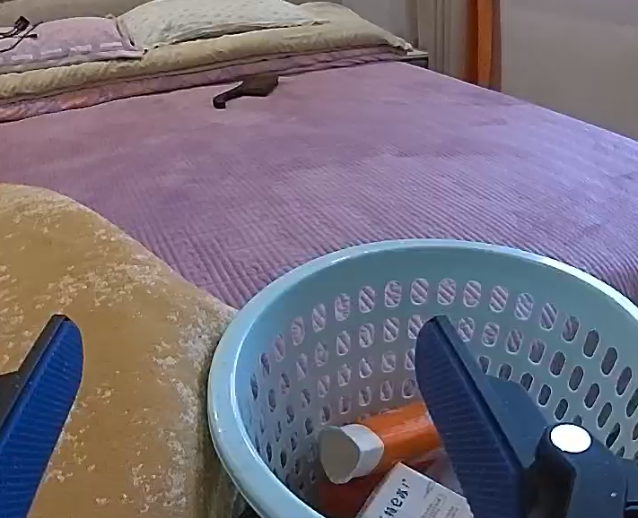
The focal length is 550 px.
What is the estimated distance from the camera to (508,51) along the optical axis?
221.5 centimetres

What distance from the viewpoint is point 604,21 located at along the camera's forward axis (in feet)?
5.59

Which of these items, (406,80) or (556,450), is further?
(406,80)

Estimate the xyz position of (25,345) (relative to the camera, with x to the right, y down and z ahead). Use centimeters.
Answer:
(-15.8, 5.1, 27.1)

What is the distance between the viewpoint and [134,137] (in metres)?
1.21

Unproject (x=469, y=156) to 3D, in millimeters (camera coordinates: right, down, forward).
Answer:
(300, -195, 1053)

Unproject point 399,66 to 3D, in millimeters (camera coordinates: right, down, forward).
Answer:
(288, -651, 1812)

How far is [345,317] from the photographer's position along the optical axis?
0.40m

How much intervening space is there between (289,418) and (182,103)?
1250 mm

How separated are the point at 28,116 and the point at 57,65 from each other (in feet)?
0.65

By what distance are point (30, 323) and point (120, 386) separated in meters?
0.08

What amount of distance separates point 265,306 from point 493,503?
0.872ft

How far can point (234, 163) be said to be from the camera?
1035 millimetres

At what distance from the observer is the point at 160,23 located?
1.63 meters

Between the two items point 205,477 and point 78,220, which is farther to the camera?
point 78,220

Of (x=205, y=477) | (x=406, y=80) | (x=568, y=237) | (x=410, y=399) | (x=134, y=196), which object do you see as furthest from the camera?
(x=406, y=80)

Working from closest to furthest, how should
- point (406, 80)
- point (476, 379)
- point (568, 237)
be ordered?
point (476, 379) < point (568, 237) < point (406, 80)

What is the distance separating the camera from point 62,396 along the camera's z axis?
0.10 metres

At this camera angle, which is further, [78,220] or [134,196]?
[134,196]

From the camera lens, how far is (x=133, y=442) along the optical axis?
22.4 centimetres

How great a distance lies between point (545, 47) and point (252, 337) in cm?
213.7

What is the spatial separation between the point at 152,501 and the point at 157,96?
1502 millimetres

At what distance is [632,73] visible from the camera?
166.7cm
